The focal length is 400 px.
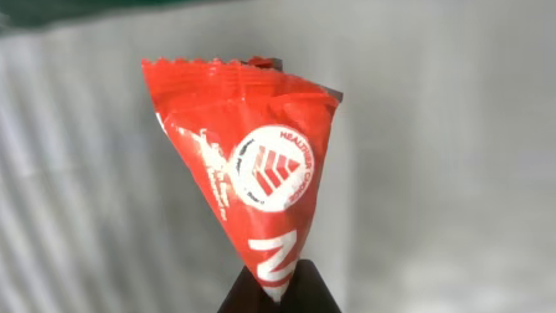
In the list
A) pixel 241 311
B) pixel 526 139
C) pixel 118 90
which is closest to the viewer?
pixel 241 311

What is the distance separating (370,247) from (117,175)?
99 millimetres

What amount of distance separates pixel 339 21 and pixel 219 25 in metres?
0.04

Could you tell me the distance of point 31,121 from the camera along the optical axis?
0.13 metres

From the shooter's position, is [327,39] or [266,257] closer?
[266,257]

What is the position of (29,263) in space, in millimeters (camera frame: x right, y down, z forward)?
(-91, 39, 149)

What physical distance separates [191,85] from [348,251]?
0.11 m

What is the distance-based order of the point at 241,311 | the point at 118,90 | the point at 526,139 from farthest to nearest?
1. the point at 526,139
2. the point at 118,90
3. the point at 241,311

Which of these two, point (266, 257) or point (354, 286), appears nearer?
point (266, 257)

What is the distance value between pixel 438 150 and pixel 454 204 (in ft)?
0.08

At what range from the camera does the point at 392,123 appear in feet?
0.47

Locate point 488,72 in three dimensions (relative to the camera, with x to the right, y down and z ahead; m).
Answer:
(0.075, -0.030, 0.140)

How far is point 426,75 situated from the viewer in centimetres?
13.8

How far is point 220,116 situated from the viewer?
0.07 meters

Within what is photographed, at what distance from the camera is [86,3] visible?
11.8 centimetres

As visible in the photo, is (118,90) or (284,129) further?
(118,90)

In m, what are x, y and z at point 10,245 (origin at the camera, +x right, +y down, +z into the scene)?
(-0.096, 0.032, 0.146)

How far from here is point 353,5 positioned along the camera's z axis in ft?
0.42

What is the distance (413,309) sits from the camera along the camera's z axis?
17.4 cm

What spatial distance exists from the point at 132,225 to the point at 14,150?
0.151ft

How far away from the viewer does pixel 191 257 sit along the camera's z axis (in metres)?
0.15

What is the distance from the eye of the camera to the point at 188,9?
0.402 feet

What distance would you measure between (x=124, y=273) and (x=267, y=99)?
0.375 feet
